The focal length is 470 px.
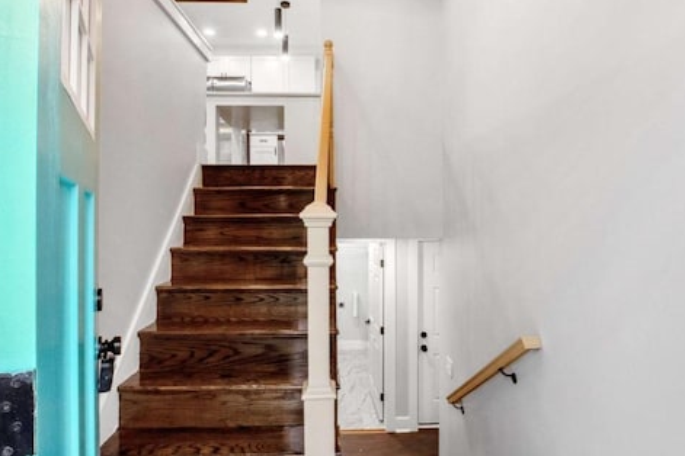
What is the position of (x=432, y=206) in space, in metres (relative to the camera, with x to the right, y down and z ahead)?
(0.69, -0.16, 3.60)

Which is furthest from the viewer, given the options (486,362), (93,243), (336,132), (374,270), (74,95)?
(374,270)

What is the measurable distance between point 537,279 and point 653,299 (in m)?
0.68

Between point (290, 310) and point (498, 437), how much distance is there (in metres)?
1.22

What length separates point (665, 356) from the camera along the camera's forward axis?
3.93 ft

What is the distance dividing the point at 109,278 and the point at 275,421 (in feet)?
3.17

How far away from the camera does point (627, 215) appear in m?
1.33

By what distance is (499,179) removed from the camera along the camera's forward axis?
2.33m

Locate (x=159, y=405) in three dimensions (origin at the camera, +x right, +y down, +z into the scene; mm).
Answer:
(-799, 775, 2113)

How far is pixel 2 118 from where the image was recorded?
488mm

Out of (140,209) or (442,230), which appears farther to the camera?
(442,230)

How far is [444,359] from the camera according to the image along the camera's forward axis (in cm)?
389

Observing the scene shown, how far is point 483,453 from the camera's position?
8.73ft

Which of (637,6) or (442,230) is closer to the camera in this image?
(637,6)

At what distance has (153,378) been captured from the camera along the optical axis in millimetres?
2236

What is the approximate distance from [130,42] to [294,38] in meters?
4.51

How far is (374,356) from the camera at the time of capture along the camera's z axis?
5.87 meters

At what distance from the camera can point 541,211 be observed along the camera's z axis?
1.86m

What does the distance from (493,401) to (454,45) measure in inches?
88.0

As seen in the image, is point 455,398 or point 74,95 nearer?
point 74,95

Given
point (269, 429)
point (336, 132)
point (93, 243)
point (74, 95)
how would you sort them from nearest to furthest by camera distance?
point (74, 95), point (93, 243), point (269, 429), point (336, 132)

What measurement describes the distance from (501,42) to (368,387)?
4.95 meters

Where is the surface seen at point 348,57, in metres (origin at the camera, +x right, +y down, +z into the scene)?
(0.04, -1.29, 3.53)
